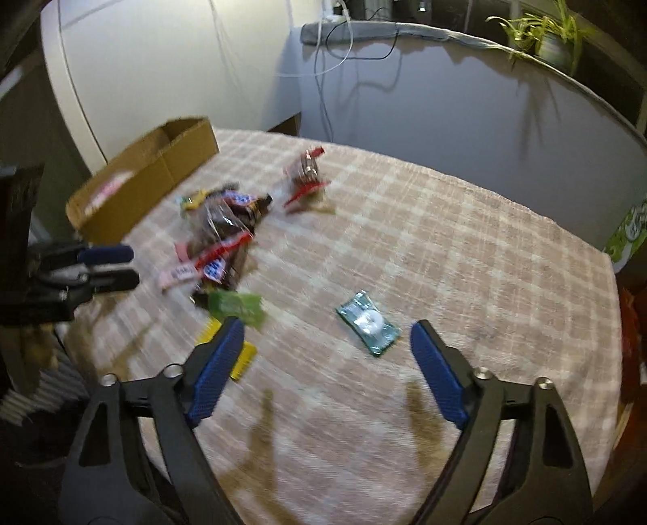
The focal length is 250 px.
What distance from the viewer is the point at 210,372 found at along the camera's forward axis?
0.237ft

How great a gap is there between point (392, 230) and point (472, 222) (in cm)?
9.1

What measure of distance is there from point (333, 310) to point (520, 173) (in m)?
0.666

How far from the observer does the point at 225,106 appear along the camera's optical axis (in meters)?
0.515

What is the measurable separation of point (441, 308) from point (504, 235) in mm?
121

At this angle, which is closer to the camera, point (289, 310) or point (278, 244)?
point (289, 310)

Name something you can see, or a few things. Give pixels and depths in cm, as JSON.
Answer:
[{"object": "green mint", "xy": [369, 323], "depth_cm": 16.8}, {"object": "checked tablecloth", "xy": [464, 242], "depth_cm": 21.0}]

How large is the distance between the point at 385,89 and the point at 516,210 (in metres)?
0.530

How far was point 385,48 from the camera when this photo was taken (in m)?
0.466

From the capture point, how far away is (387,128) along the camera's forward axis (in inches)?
25.78

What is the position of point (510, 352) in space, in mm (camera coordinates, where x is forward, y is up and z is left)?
(141, -74, -142)

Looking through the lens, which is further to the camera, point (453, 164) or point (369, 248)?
point (453, 164)

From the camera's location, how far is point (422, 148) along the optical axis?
640mm

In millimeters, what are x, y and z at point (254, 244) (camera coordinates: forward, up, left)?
(227, 10, 66)

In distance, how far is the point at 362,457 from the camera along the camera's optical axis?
11.2 cm

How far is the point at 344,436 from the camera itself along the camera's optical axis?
123 millimetres

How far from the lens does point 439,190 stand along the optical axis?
0.257 metres

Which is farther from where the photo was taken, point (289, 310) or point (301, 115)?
point (301, 115)
